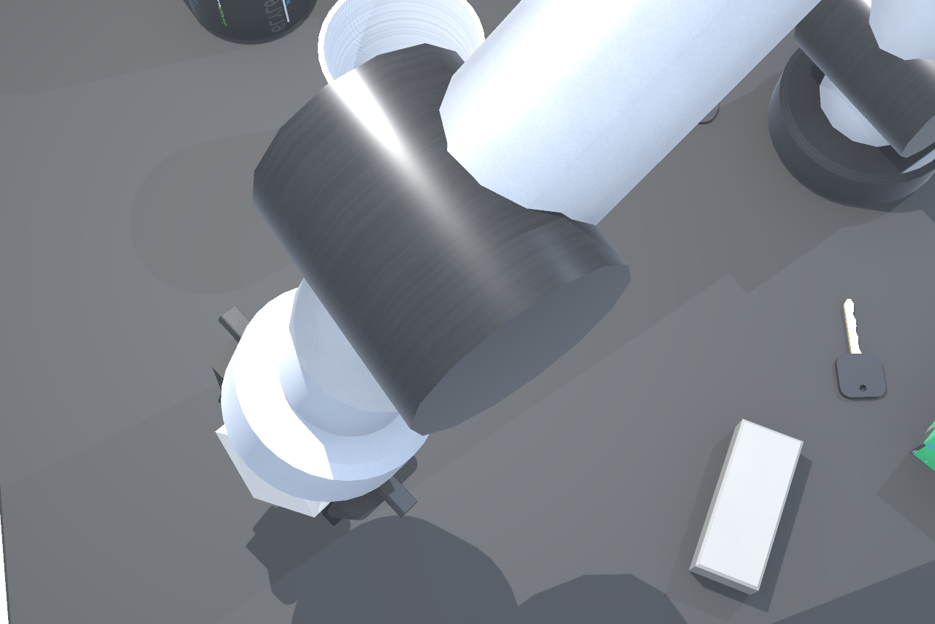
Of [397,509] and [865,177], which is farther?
[865,177]

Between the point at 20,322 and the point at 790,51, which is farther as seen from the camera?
the point at 790,51

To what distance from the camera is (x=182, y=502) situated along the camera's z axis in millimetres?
626

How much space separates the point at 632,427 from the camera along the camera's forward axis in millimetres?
642

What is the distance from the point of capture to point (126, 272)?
2.205ft

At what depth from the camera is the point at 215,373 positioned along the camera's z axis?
0.49 m

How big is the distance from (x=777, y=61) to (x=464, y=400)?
0.46 m

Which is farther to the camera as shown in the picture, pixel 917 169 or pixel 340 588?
pixel 917 169

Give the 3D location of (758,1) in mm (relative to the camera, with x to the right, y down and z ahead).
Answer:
(78, -83, 308)

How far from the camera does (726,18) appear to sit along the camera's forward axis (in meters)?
0.31

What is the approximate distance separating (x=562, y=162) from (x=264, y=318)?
175 millimetres

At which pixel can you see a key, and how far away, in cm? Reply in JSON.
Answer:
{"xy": [857, 365], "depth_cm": 65.1}

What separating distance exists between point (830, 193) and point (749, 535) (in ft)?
0.71

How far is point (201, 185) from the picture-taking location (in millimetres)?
692

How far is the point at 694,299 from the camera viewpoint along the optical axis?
26.31 inches

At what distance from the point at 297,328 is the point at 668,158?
0.37m

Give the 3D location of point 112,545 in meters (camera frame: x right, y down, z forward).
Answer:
(-0.191, 0.126, 0.617)

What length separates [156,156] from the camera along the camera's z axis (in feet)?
2.29
